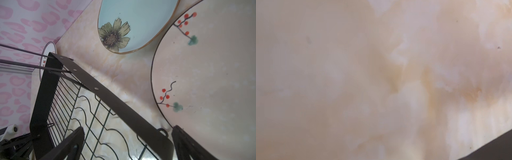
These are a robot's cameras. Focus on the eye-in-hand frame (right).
The camera sees pixel 495,123 at a depth of 142 mm.
The camera sees pixel 398,60 at a depth of 108 mm.
The camera sees pixel 425,103 at a depth of 116 mm.
The camera sees pixel 301,133 at a depth of 95 mm.
The camera sees pixel 381,90 at a depth of 106 mm.
The camera sees pixel 262,140 at a depth of 90 mm.
